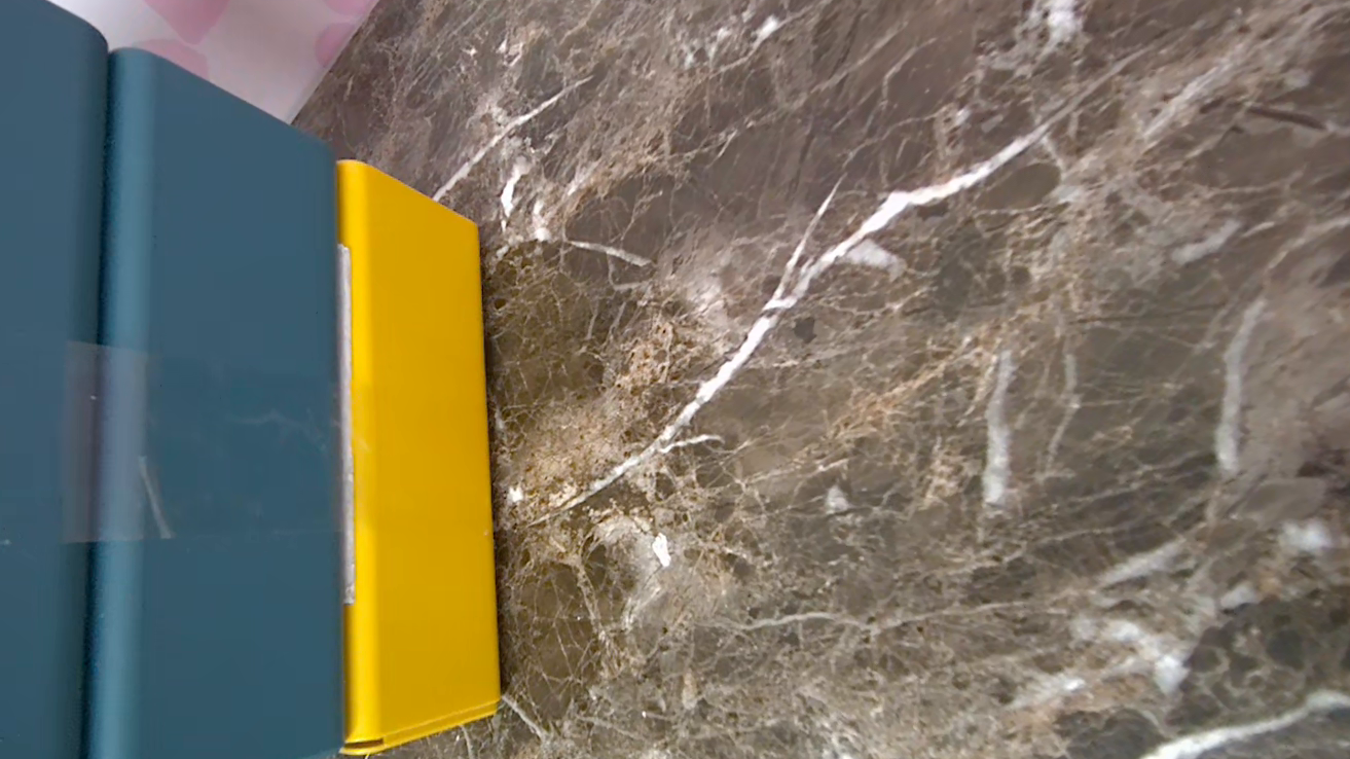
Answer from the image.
Can you tell how far the yellow drawer is from the camera, in m? Round it. Answer in a sentence.
From the lens, the yellow drawer is about 0.27 m away.

real length of the yellow drawer, in m? Round it. Answer in a sentence.
End to end, the yellow drawer spans about 0.20 m.

